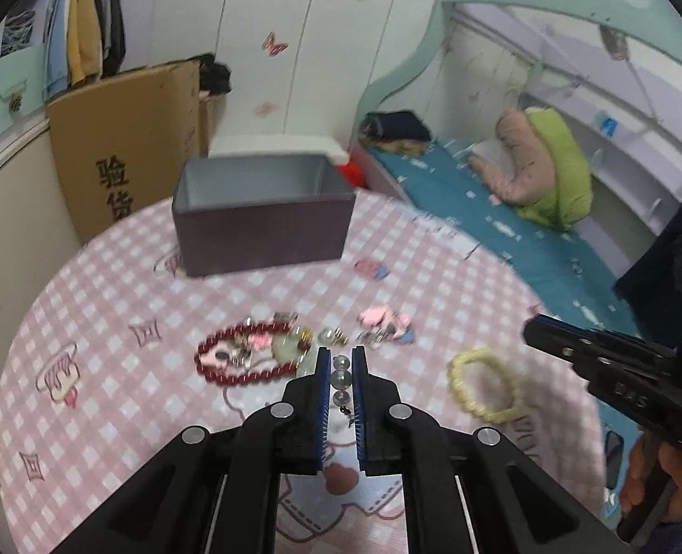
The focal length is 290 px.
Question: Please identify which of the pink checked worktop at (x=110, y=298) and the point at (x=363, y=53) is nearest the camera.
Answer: pink checked worktop at (x=110, y=298)

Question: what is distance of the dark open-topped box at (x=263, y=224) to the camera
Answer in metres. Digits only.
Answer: 0.208

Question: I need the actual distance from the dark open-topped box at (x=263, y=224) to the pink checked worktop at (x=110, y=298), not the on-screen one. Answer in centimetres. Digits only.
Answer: 15.1

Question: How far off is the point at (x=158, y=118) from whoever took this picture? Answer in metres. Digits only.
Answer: 0.553

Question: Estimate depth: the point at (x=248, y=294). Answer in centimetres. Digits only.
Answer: 22.0

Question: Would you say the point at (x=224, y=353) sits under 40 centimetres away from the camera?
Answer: yes

